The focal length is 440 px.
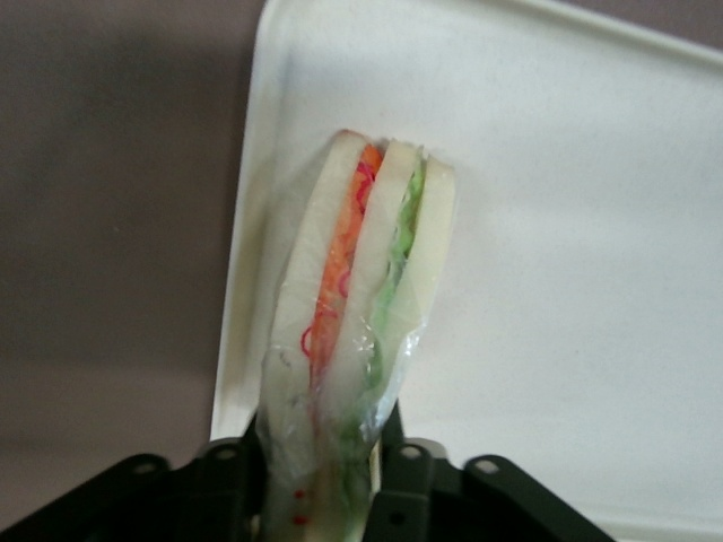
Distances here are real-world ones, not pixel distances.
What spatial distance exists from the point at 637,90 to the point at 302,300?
0.514 feet

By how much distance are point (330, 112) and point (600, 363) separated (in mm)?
189

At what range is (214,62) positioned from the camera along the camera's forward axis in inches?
6.26

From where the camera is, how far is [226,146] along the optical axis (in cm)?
17.2

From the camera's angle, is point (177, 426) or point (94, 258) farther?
point (177, 426)

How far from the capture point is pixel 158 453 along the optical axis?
24.1 centimetres

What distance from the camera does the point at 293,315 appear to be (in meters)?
0.126

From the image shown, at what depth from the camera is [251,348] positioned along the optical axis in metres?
0.211

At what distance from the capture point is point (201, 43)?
156 millimetres

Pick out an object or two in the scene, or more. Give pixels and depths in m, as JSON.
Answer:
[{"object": "cream-beige tray", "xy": [565, 226], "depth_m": 0.197}, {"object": "sandwich", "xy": [362, 317], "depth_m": 0.126}]

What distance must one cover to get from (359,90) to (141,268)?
12.0 centimetres

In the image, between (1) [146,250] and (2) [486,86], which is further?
(1) [146,250]

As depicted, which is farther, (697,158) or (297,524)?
(697,158)

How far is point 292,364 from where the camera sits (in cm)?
12.1

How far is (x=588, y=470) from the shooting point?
0.887 feet

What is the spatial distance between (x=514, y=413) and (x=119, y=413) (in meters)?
0.213

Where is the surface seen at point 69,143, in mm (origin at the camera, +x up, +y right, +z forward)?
(51, -114, 168)

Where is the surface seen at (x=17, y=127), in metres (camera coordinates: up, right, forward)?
(0.056, -0.130, 0.164)
